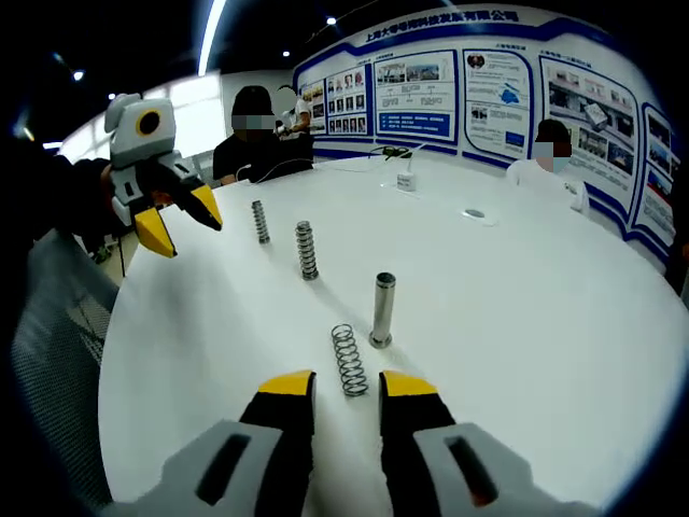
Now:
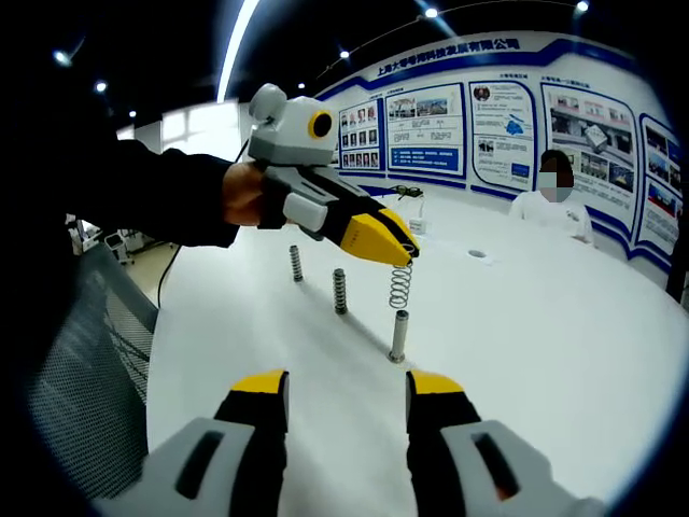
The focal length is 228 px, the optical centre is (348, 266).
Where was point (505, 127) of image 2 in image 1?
[500, 95]
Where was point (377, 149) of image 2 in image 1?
[364, 114]
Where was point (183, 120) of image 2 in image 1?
[164, 96]
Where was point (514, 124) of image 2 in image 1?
[509, 93]
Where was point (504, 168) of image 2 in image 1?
[498, 136]
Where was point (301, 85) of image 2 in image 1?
[286, 53]
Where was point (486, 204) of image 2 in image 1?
[478, 169]
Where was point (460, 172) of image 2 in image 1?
[451, 138]
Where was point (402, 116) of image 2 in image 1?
[391, 82]
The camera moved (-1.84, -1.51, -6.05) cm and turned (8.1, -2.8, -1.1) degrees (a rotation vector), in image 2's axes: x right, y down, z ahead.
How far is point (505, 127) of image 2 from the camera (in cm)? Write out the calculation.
Match in image 1: (500, 95)
Lens distortion: too large to triangulate
Depth ~ 137.3 cm
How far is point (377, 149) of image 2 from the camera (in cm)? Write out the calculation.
Match in image 1: (364, 114)
Lens distortion: too large to triangulate
Depth ~ 291.4 cm
